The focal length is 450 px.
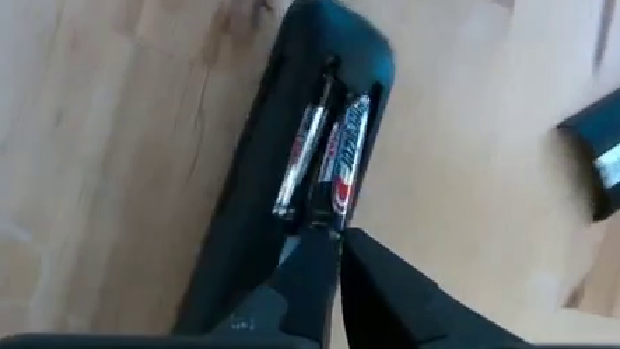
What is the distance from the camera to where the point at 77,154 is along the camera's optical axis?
11.4 cm

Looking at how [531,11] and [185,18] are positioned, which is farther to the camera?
[531,11]

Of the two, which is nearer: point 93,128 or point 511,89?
point 93,128

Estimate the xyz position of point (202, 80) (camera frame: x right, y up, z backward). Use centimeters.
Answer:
(-3.1, 2.7, -12.6)

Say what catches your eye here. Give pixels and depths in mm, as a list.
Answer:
- batteries (329, 160): 114 mm

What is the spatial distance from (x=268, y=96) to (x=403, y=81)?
0.172 feet

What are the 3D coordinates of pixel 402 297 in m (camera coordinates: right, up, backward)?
(0.014, -0.018, -0.069)

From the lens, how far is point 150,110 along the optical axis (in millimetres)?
121

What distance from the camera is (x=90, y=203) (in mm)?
115

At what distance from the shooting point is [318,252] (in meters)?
0.086

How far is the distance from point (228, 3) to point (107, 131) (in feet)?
0.165

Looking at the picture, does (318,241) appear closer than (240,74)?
Yes

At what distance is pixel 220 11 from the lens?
0.420 feet

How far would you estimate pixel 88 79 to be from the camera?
0.377 ft

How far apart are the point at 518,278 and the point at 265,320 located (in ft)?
0.447

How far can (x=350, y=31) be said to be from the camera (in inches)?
4.87

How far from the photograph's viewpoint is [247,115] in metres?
0.131

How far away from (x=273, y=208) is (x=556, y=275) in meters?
0.123
